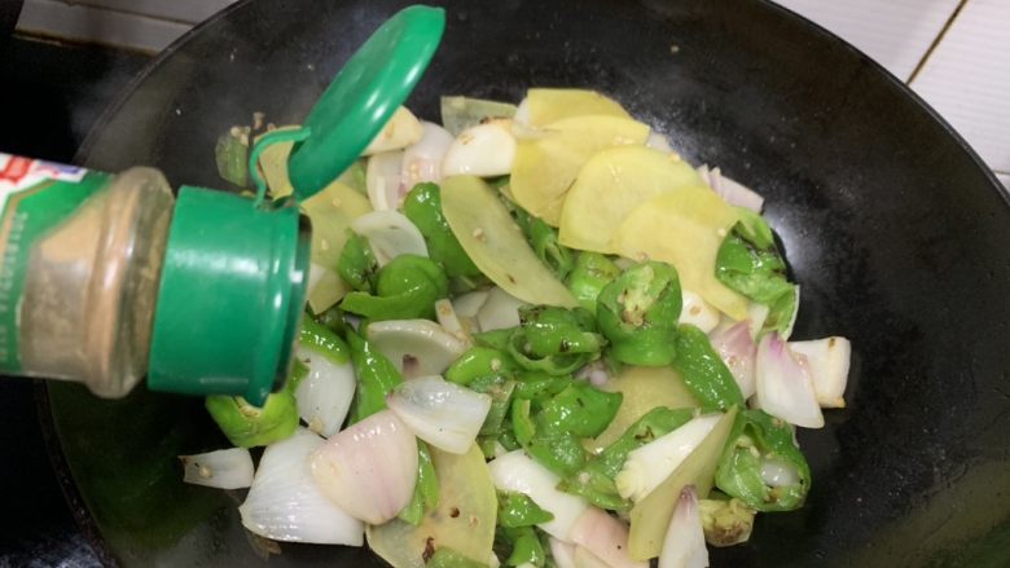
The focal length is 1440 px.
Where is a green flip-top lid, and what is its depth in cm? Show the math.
Pixel: (264, 238)
Edges: (167, 390), (416, 9)
Size in the image = sqrt((416 - 167)**2 + (390 - 9)**2) = 455 px
Real size ~ 7.4 cm
Distance = focal length * real size / size in the image = 1440 * 7.4 / 455 = 23.4 cm
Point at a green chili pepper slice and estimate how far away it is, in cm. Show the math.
Pixel: (641, 313)
Edges: (636, 364), (648, 262)
Size in the image = sqrt((648 - 636)**2 + (364 - 262)**2) = 103 px
Real size ~ 2.4 cm
Distance = focal length * real size / size in the image = 1440 * 2.4 / 103 = 33.6 cm
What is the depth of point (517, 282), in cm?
33.3
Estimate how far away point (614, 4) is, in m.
0.36
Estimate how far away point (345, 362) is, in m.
0.33
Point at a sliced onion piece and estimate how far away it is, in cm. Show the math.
Pixel: (295, 498)
Edges: (263, 453), (330, 544)
Size in the image = sqrt((330 - 263)**2 + (544 - 453)**2) = 113 px
Real size ~ 2.4 cm
Distance = focal length * real size / size in the image = 1440 * 2.4 / 113 = 30.6 cm
